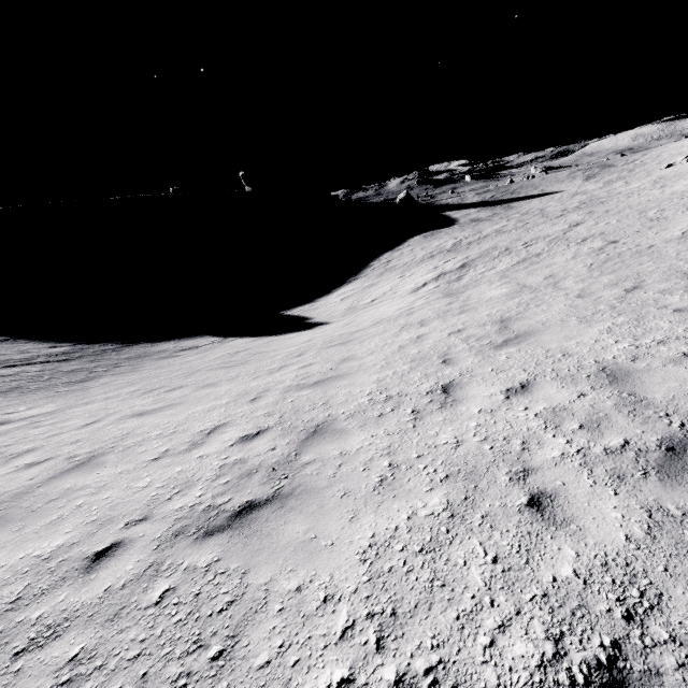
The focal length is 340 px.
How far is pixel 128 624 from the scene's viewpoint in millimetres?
2617

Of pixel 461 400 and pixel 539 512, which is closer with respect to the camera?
pixel 539 512

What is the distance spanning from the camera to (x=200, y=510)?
3.85 metres

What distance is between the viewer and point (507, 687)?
1742 mm

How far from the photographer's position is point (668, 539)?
7.48ft

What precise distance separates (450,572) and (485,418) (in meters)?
2.27

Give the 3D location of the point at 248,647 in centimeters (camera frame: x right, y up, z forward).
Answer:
(-63, -201, 228)

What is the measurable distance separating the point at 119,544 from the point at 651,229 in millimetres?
19413

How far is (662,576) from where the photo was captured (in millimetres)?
2070

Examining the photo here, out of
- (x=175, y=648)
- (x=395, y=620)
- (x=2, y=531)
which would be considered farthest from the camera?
(x=2, y=531)

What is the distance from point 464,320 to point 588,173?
199ft

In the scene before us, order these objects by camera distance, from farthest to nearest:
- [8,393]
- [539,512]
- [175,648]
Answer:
[8,393] > [539,512] > [175,648]

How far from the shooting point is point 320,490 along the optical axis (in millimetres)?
3785

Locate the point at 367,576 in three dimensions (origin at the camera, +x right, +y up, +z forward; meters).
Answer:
(0.17, -1.75, 2.58)

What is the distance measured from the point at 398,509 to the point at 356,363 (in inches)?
218

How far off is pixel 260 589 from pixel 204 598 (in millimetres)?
453

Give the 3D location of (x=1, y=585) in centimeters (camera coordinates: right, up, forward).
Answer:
(-329, -232, 330)

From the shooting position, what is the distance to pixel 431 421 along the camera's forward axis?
15.2 feet

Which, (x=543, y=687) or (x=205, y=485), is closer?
(x=543, y=687)

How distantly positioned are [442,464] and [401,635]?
69.6 inches

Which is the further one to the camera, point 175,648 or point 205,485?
point 205,485

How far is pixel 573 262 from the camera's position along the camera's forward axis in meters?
12.9

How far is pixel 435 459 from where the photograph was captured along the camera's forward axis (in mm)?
3781
